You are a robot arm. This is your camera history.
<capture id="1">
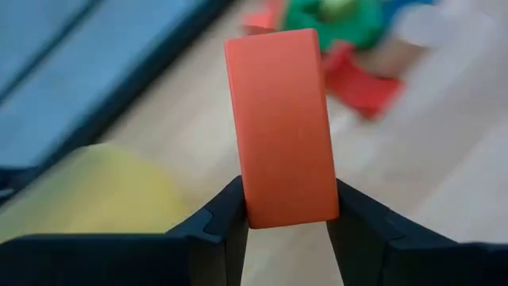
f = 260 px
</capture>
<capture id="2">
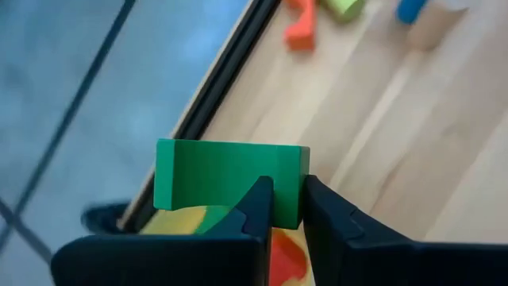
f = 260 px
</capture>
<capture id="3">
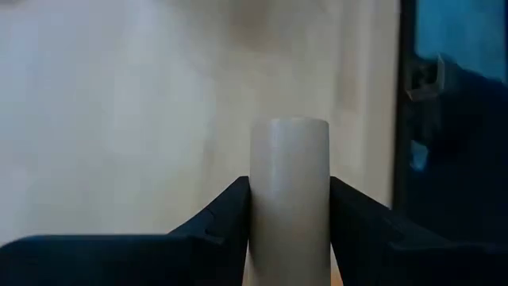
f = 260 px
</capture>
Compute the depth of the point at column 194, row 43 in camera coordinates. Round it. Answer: 27 centimetres
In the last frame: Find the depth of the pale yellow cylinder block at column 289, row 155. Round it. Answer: 9 centimetres
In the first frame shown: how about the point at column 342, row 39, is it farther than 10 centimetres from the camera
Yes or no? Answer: yes
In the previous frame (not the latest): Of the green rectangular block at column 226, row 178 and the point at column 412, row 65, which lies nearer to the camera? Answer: the green rectangular block at column 226, row 178
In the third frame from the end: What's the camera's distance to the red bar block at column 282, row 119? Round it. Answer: 8 centimetres
